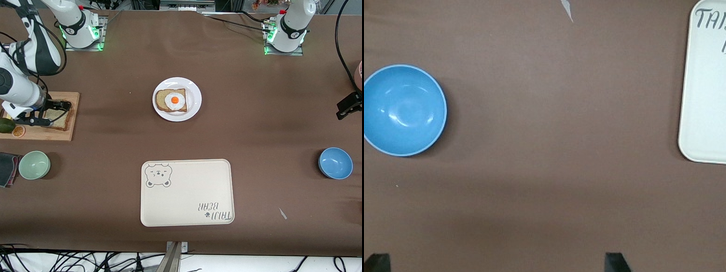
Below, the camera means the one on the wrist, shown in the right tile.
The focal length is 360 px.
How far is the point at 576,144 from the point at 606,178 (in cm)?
7.5

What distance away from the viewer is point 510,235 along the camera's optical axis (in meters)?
0.59

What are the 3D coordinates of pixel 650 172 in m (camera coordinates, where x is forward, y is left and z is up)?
(0.603, -0.172, -0.059)

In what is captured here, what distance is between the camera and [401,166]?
57.1cm

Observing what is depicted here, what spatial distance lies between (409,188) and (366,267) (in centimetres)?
46.8

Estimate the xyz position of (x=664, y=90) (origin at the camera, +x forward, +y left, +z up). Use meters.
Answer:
(0.596, -0.192, 0.075)

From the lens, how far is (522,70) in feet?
1.89

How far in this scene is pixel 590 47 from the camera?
58.3 centimetres

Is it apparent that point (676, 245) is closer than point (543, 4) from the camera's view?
No

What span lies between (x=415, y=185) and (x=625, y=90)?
0.37 metres

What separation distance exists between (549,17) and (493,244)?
0.38 m

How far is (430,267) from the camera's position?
584 mm

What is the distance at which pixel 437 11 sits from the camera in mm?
560

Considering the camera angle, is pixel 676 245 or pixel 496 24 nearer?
pixel 496 24

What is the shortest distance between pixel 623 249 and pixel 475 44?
41.1 centimetres

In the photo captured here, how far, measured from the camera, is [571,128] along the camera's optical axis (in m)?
0.59

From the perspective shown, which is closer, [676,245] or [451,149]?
[451,149]

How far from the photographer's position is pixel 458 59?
567 millimetres

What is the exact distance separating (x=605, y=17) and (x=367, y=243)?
0.53 metres

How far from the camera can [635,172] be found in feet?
1.97

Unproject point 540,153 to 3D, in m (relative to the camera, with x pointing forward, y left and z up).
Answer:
(0.587, 0.009, -0.028)
